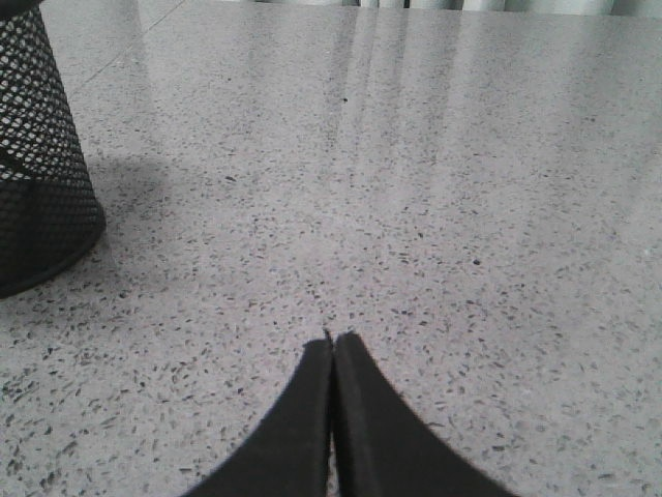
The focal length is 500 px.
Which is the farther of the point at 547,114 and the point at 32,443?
the point at 547,114

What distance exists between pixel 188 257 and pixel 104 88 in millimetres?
202

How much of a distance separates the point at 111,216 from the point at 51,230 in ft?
0.123

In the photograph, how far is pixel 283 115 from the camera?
32.8 cm

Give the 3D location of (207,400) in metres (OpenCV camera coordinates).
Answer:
(-0.040, 0.051, 0.159)

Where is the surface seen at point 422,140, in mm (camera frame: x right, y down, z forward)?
(53, -59, 305)

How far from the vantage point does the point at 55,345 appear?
0.573 feet

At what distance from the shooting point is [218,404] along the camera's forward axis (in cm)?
15.8

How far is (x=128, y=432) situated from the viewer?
0.150m

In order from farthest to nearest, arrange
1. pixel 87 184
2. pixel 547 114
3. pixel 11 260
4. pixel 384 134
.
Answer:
1. pixel 547 114
2. pixel 384 134
3. pixel 87 184
4. pixel 11 260

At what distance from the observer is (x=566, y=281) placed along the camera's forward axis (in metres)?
0.207

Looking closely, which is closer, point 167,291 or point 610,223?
point 167,291

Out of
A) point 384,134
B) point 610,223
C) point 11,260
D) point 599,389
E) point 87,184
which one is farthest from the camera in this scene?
point 384,134

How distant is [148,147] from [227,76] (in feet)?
0.385

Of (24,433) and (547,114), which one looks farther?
(547,114)

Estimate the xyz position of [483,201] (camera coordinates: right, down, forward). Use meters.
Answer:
(0.074, -0.018, 0.253)

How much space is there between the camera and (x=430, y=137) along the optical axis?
308mm

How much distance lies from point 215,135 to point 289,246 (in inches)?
4.60

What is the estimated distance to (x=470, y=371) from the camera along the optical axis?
17.0cm

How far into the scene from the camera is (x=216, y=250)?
21.7 centimetres

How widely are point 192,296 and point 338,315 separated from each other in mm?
56

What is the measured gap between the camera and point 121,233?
224 millimetres

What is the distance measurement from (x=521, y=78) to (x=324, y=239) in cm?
25.5
